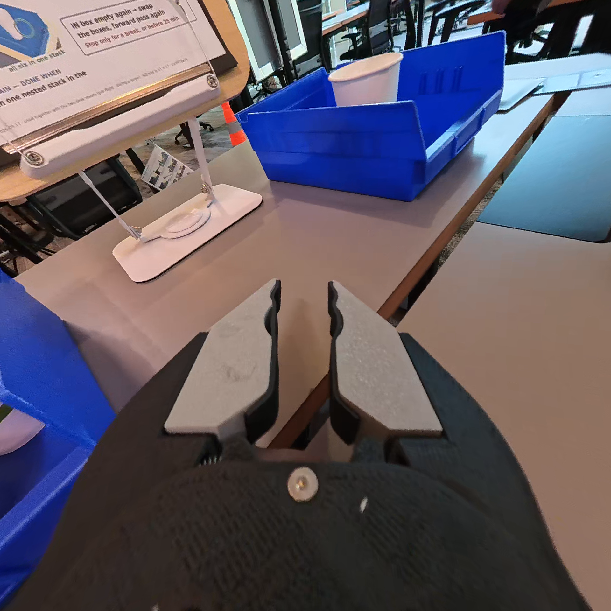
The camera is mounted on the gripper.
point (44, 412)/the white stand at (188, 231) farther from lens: The white stand at (188, 231).
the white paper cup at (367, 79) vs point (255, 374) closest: Point (255, 374).
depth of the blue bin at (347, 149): 29.9 cm.
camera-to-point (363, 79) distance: 29.3 cm.
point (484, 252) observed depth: 22.6 cm.
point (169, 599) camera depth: 3.7 cm.
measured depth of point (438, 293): 21.1 cm.
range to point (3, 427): 19.6 cm.
